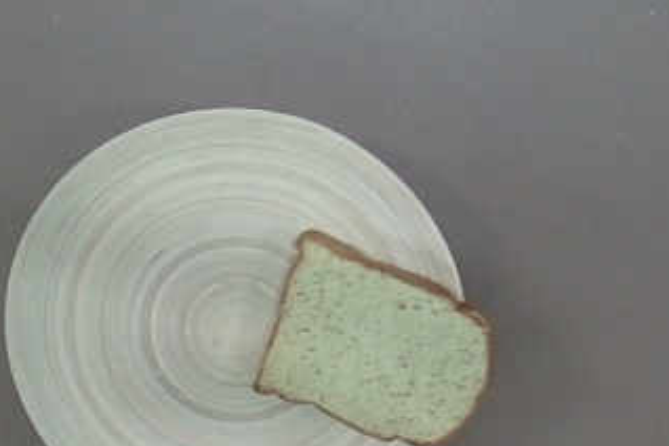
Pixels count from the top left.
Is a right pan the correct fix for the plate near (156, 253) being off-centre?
no
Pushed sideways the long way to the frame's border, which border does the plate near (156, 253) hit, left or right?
right
